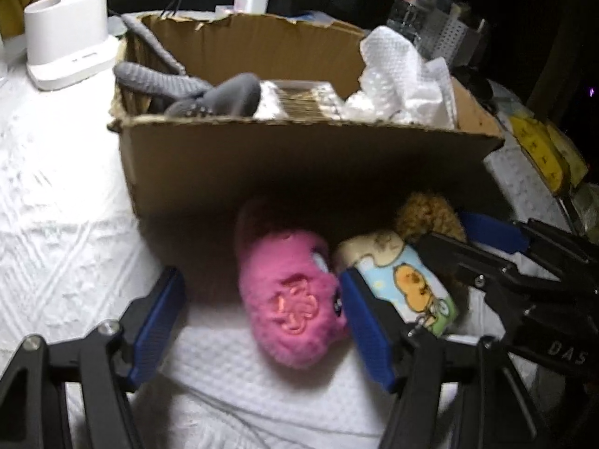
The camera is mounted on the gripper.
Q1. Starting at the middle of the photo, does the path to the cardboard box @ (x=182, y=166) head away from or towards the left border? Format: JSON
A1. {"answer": "towards"}

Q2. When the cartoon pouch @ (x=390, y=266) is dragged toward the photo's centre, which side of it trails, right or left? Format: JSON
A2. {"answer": "right"}

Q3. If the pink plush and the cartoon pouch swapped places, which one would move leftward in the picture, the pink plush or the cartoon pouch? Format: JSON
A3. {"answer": "the cartoon pouch"}

